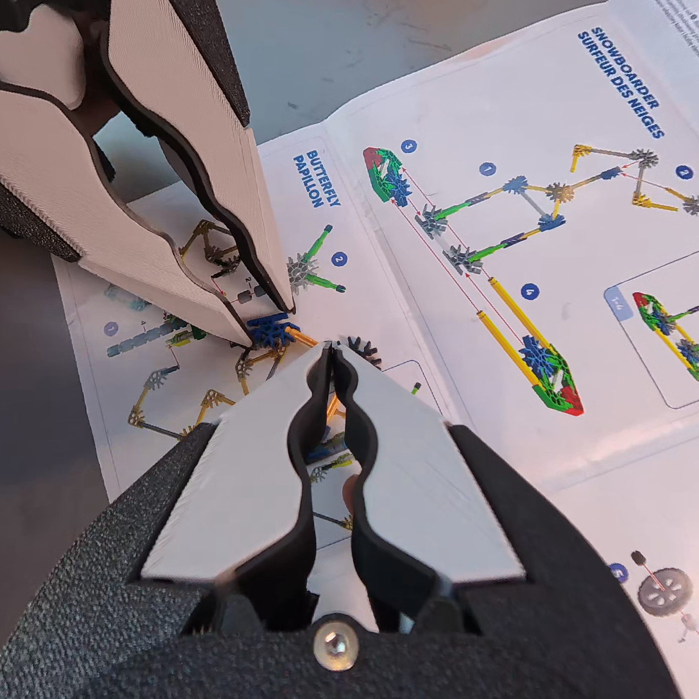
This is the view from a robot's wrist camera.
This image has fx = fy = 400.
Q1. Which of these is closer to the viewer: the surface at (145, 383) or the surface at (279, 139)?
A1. surface at (145, 383)

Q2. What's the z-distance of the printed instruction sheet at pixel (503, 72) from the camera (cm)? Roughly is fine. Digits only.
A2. 20

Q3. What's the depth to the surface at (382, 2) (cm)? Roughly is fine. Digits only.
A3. 22

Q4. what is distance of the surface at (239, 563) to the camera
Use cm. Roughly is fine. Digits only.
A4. 6

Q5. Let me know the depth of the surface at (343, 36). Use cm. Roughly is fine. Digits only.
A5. 22

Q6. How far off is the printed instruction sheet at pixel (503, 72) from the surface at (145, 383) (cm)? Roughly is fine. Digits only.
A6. 22

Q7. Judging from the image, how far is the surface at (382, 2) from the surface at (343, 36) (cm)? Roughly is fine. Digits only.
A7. 3

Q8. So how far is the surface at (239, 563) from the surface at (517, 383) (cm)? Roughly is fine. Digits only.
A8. 13

